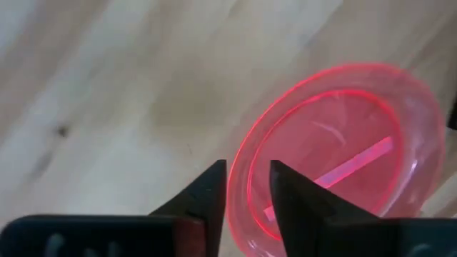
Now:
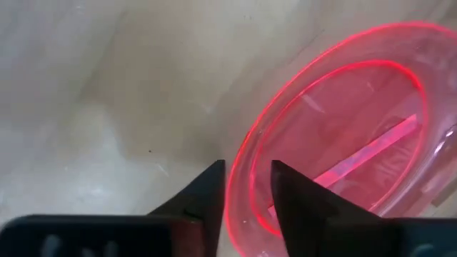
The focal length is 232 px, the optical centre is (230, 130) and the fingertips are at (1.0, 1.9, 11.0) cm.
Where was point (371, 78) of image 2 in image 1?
[356, 104]
